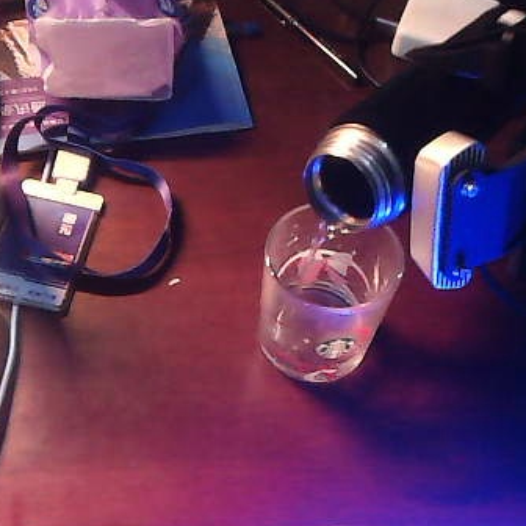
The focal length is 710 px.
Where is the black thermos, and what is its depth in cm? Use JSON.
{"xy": [379, 146], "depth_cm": 34.3}
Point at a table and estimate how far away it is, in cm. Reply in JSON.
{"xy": [183, 435], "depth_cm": 44.2}
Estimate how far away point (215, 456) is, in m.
0.436
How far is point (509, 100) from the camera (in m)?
0.364
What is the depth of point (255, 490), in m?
0.427
